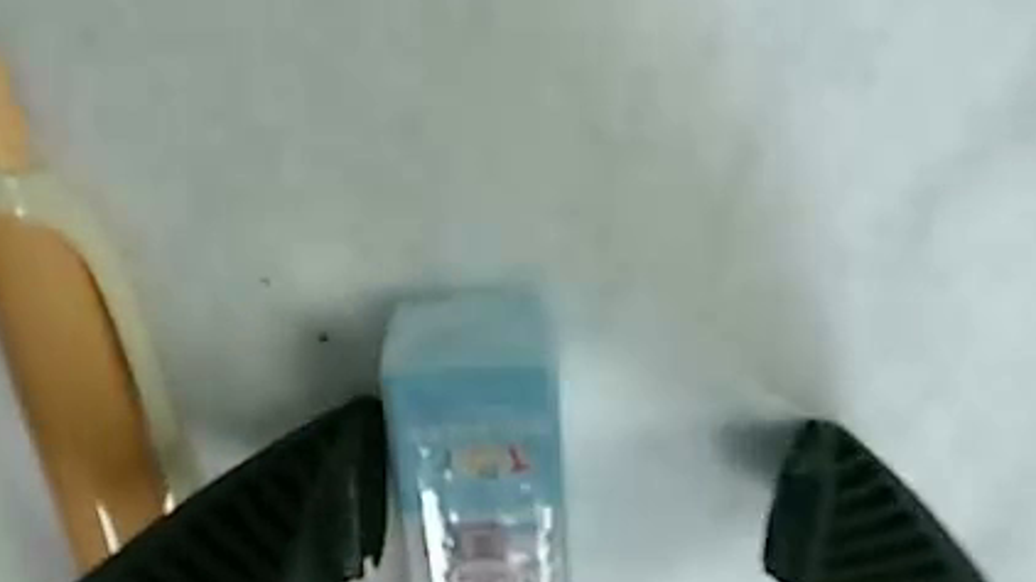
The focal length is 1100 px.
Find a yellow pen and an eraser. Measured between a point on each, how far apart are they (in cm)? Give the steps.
Yellow pen: at (57, 313), depth: about 13.1 cm
Eraser: at (484, 561), depth: about 13.0 cm
Gap across the image: about 5.8 cm
Depth gap = 13.1 - 13.0 = 0.1 cm
Total distance = sqrt(gap across the image^2 + depth gap^2) = sqrt(5.8^2 + 0.1^2) = 5.8 cm
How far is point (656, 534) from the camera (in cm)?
14.7
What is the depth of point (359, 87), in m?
0.12
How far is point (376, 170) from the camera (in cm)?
12.8
